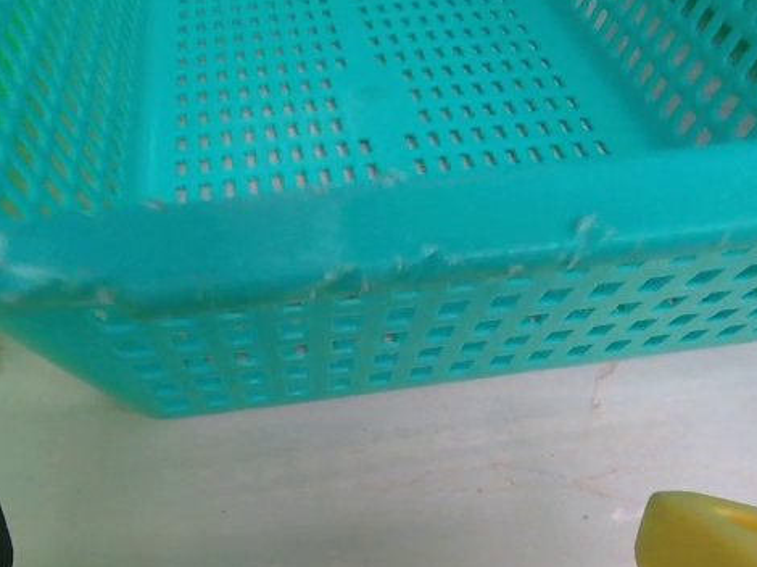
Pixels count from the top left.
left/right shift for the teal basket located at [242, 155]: Left by 2.9 cm.
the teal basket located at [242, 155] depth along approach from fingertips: 17.5 cm.
